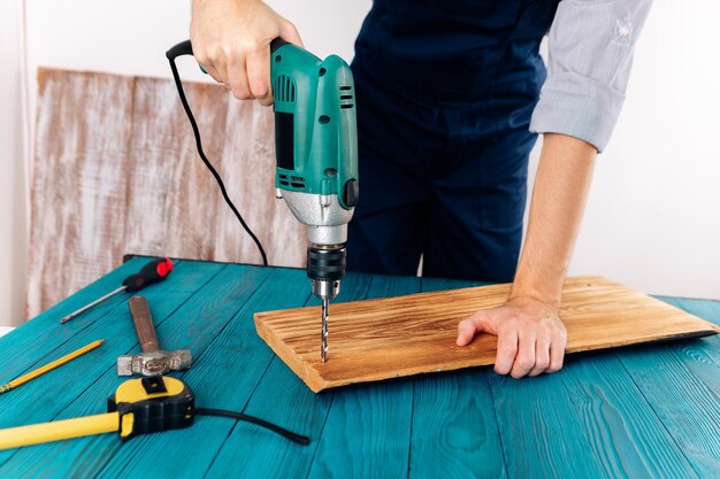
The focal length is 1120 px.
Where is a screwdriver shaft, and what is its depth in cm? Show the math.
Position in the image: (92, 304)
Edge pixels: (60, 322), (127, 286)
Apparent size = √((127 - 60)² + (322 - 286)²) = 76 px
Physical size ≈ 10.0 cm
Distance from the camera = focal length · physical size / apparent size = 1120 · 10.0 / 76 = 147.4 cm
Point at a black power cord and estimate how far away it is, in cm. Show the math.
Position in the image: (196, 130)
Edge pixels: (170, 49), (262, 263)
Apparent size = √((262 - 170)² + (263 - 49)²) = 233 px
Physical size ≈ 29.8 cm
Distance from the camera = focal length · physical size / apparent size = 1120 · 29.8 / 233 = 143.2 cm
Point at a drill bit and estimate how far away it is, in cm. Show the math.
Position in the image: (324, 331)
Edge pixels: (323, 362), (326, 298)
Apparent size = √((326 - 323)² + (362 - 298)²) = 64 px
Physical size ≈ 7.6 cm
Distance from the camera = focal length · physical size / apparent size = 1120 · 7.6 / 64 = 133.0 cm
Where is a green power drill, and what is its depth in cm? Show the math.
Position in the image: (309, 155)
Edge pixels: (286, 43), (326, 360)
Apparent size = √((326 - 286)² + (360 - 43)²) = 320 px
Physical size ≈ 36.6 cm
Distance from the camera = focal length · physical size / apparent size = 1120 · 36.6 / 320 = 128.1 cm
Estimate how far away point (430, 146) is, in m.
1.76
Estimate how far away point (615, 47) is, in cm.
144.3
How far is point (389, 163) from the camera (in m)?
1.82
